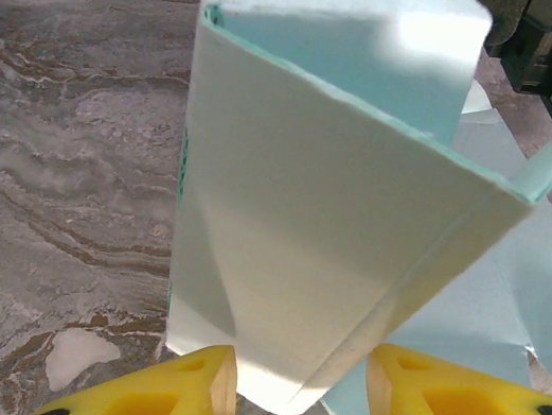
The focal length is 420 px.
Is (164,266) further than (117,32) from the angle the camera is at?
No

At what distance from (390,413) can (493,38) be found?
0.088 meters

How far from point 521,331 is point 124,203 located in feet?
0.561

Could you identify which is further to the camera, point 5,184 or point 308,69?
point 5,184

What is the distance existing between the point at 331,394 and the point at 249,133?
0.110m

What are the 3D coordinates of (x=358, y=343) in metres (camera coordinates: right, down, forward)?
(0.017, 0.028, 0.083)

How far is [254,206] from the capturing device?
0.069 m

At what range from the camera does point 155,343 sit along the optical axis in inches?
5.62

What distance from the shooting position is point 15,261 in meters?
0.151

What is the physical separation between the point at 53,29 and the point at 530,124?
29.9 centimetres

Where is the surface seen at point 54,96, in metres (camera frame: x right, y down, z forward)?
(-0.107, -0.054, 0.204)

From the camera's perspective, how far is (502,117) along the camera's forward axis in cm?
26.8

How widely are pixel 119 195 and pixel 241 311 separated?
10.6 cm

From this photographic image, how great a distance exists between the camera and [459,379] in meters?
0.071

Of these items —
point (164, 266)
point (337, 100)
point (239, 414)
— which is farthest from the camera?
point (164, 266)

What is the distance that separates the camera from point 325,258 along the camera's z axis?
68mm

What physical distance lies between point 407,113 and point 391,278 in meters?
0.026

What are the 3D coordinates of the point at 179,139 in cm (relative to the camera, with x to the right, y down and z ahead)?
(-4.6, -3.3, 20.2)

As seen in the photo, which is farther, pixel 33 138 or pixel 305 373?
pixel 33 138

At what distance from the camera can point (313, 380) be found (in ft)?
0.335

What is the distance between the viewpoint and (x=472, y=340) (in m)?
0.159

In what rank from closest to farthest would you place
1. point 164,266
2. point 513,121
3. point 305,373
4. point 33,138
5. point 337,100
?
point 337,100, point 305,373, point 164,266, point 33,138, point 513,121

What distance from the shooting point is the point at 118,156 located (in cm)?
18.9
